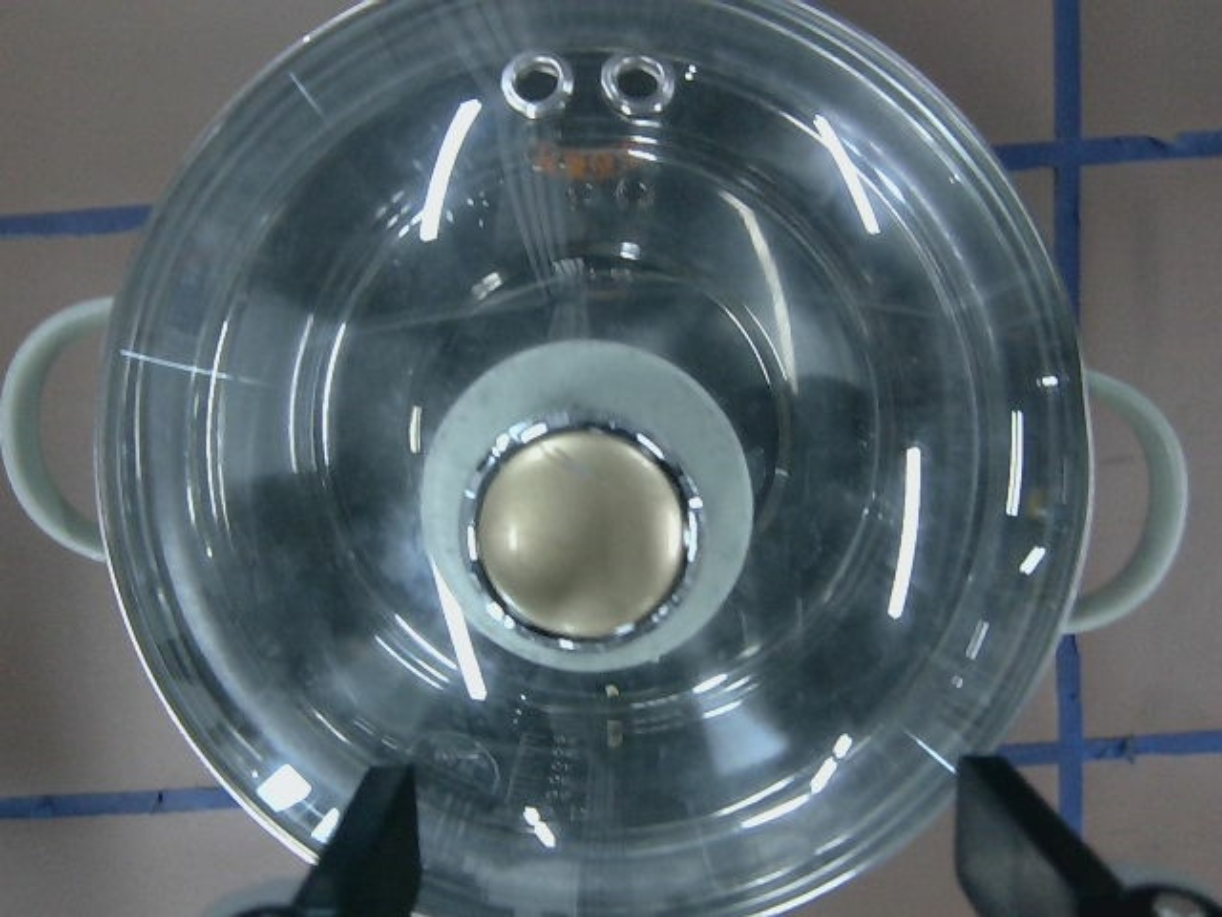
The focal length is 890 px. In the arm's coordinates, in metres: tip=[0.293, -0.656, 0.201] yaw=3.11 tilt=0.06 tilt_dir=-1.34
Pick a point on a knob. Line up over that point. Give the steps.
Knob: at (583, 533)
Spot straight below the gripper: (653, 573)
Error right in the image ~ -0.016 m
Error up in the image ~ 0.045 m
Image right, in the arm's axes = (cos(yaw), sin(yaw)) = (cos(3.11), sin(3.11)) = (-1.000, 0.032)
Image up, in the arm's axes = (-sin(yaw), cos(yaw)) = (-0.032, -1.000)
Move = error right * image right + error up * image up = -0.016 * (-1.000, 0.032) + 0.045 * (-0.032, -1.000) = (0.015, -0.046) m
New position = tip + move = (0.293, -0.656) + (0.015, -0.046) = (0.308, -0.702) m
Length of the move = sqrt(0.015**2 + (-0.046)**2) = 0.048 m
Lined up to begin with (within 0.02 m)? 0.048 >= 0.02, so no
